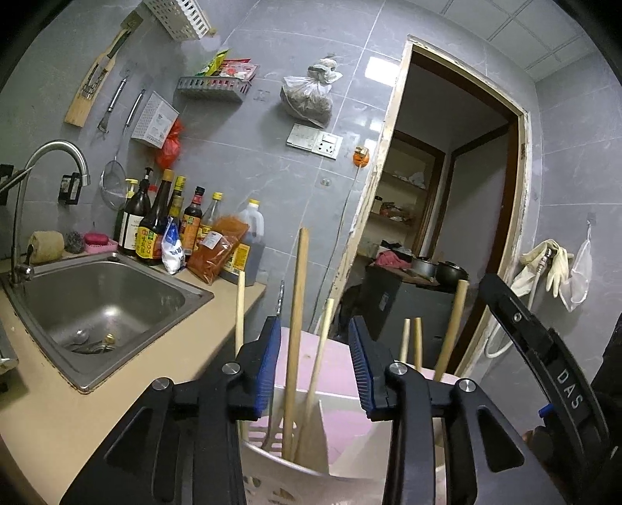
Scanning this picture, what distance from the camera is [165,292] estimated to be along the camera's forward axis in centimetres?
49.5

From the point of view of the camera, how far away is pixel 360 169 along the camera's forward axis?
732mm

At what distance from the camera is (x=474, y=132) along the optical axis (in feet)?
4.537

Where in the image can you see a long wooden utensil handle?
(294, 325)

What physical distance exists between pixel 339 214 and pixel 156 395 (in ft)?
2.409

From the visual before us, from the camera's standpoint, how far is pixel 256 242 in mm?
670

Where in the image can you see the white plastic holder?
[287,479]

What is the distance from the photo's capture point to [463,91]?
3.505ft

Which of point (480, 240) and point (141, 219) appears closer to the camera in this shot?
point (141, 219)

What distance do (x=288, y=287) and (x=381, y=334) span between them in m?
0.667

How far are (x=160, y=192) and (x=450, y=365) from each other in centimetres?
135.0

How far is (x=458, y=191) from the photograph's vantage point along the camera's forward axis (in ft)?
5.274

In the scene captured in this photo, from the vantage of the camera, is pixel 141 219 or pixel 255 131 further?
pixel 255 131

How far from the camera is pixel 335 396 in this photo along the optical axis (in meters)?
0.152

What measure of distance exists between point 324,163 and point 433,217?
1558 millimetres

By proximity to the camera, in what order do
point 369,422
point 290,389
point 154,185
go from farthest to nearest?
point 154,185
point 369,422
point 290,389

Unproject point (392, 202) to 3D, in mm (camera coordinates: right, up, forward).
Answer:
(736, 543, 2053)

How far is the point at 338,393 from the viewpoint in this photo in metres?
0.322

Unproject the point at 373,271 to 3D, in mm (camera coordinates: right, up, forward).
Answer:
(405, -60, 1539)
